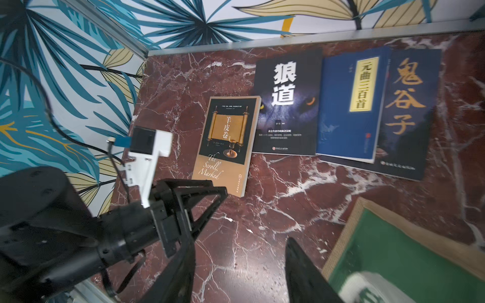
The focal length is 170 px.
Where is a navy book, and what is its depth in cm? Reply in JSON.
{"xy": [354, 73], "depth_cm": 31.0}
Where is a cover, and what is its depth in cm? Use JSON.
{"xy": [223, 158], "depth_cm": 40.0}
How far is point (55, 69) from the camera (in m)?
0.44
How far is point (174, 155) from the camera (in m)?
0.48
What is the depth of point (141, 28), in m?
0.52
